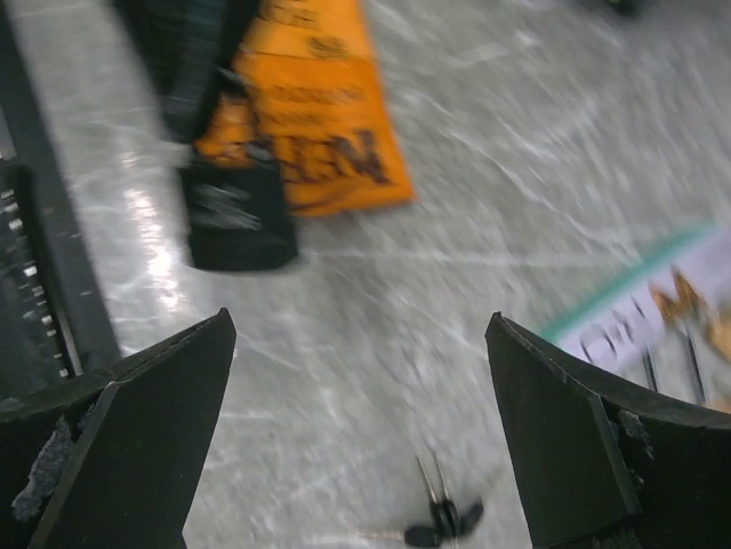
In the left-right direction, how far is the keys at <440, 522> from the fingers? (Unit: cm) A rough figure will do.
right by 6
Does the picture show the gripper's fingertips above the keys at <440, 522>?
yes
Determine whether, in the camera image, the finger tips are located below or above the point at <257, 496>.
above
